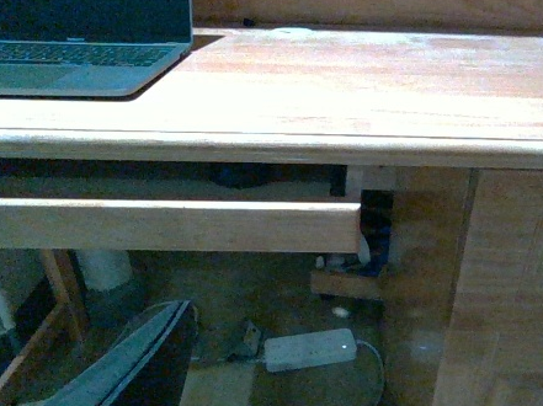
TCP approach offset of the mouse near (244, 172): 0.277 m
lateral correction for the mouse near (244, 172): Left
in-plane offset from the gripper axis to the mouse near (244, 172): Left by 0.087 m, down by 0.104 m
